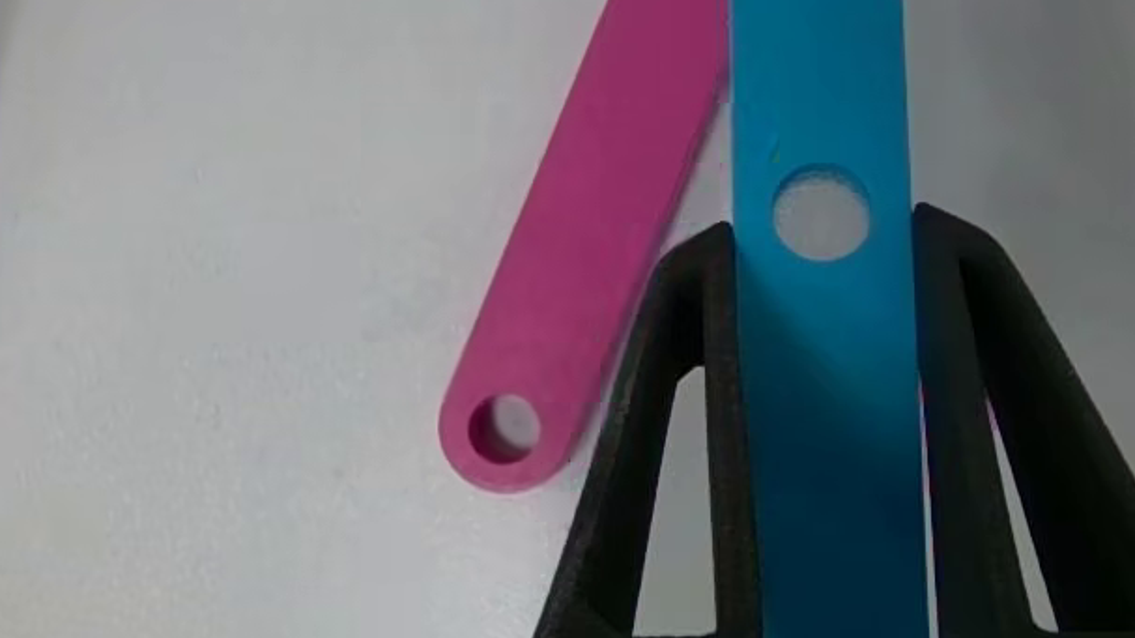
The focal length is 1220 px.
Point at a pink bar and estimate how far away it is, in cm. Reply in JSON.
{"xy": [627, 148], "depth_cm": 15.8}
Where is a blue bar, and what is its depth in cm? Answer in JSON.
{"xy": [819, 0], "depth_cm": 12.5}
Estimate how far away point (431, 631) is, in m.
0.162
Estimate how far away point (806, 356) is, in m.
0.122
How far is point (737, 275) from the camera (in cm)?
12.3
